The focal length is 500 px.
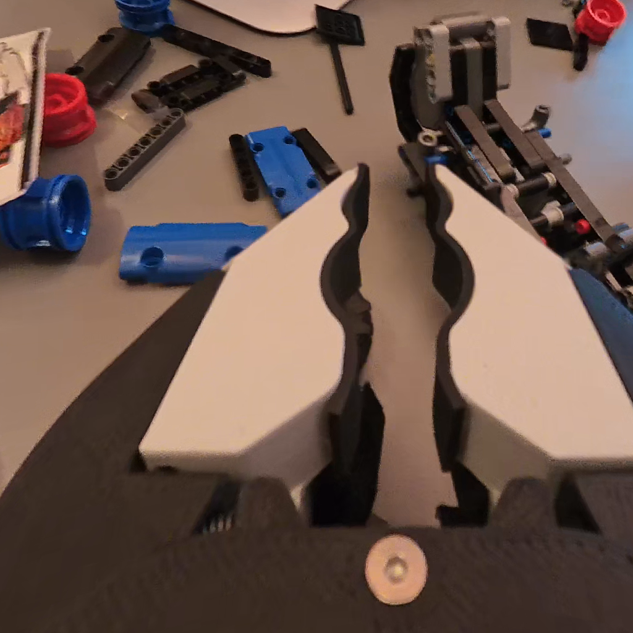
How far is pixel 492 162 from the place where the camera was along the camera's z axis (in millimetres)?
180

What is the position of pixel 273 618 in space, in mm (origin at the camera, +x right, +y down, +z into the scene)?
(-3, 27, 53)

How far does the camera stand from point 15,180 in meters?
0.201

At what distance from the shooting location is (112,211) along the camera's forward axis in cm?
23.6

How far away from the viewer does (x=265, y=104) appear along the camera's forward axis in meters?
0.273

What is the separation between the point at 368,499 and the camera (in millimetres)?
180

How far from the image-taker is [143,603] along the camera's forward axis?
0.056 metres

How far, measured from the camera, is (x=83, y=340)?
20.9 centimetres

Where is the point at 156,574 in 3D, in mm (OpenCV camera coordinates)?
(-14, 24, 58)

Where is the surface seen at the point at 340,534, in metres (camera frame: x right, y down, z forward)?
(0.004, 0.022, 0.058)

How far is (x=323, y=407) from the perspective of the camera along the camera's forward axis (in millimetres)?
74

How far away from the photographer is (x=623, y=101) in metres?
0.285
